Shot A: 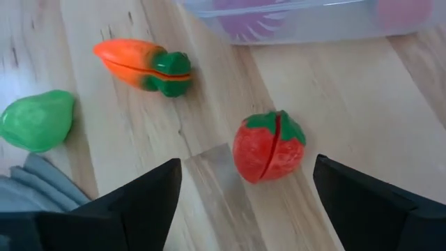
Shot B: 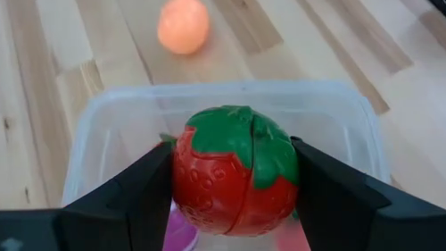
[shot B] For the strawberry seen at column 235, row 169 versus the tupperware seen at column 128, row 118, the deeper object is the tupperware.
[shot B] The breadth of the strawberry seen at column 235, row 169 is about 38 mm.
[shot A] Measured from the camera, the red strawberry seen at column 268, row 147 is 127 mm away.
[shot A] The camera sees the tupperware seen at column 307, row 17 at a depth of 127 mm.
